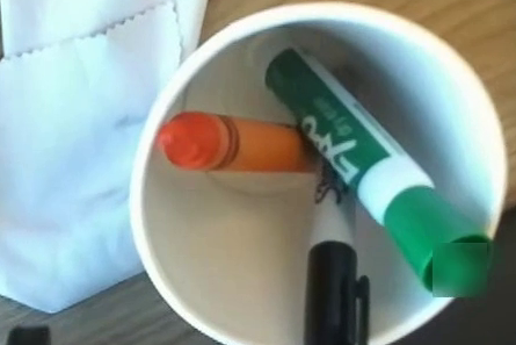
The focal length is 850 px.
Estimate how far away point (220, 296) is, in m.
0.236
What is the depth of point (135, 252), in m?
0.321
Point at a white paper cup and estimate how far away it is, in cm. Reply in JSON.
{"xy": [219, 221], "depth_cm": 26.9}
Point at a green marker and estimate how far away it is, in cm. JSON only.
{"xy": [441, 241], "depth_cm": 19.9}
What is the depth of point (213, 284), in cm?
24.0
